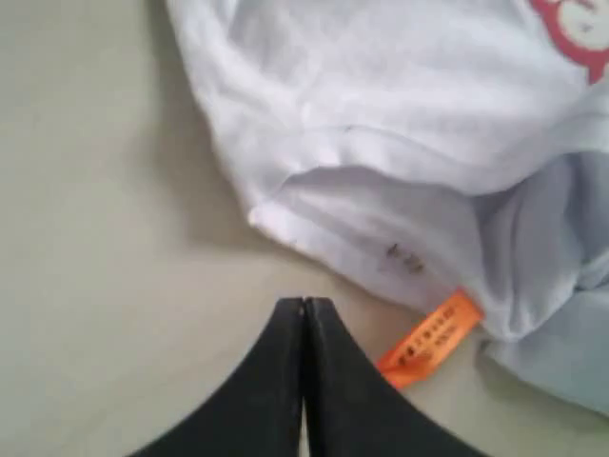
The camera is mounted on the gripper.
In 3D, how far are the fingertips from the tag? Tell me briefly. 6.4 cm away.
